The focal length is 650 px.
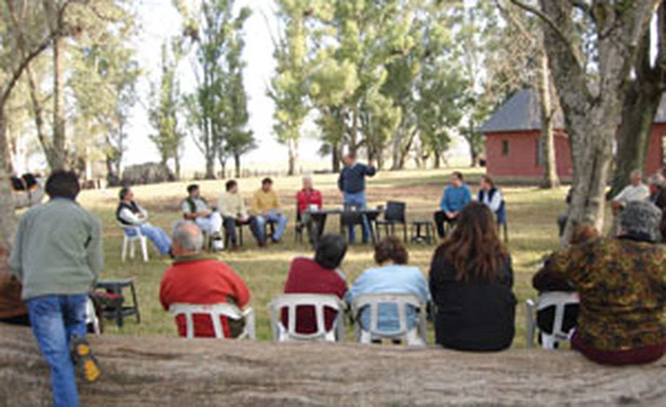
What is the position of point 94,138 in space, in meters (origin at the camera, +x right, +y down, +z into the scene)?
(-16.59, -4.51, 45.06)

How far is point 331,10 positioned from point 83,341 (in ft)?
155

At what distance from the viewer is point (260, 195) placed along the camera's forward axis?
12297 mm

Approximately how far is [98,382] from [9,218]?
561 centimetres

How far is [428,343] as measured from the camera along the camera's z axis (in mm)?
5473

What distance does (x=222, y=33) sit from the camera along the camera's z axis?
52156mm

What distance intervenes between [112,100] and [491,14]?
29.6 m

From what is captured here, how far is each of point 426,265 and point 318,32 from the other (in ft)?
139

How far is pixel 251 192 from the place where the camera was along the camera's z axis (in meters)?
27.9

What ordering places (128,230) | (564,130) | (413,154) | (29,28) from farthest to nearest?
(413,154), (564,130), (29,28), (128,230)

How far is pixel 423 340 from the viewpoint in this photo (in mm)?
4430

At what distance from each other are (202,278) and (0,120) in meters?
6.88

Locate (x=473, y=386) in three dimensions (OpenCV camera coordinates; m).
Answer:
(0.78, 1.01, 3.58)

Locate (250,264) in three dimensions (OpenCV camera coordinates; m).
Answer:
(-1.25, 0.92, 9.82)

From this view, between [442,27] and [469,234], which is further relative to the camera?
[442,27]

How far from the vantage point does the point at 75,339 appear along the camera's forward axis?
11.8 feet

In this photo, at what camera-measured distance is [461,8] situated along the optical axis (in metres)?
13.3

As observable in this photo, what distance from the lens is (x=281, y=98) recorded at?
161ft

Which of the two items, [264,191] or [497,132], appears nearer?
[264,191]

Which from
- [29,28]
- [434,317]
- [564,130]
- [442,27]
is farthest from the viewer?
[442,27]

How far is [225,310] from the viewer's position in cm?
428

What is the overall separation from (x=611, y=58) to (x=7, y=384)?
7.21m

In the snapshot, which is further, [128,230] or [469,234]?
[128,230]
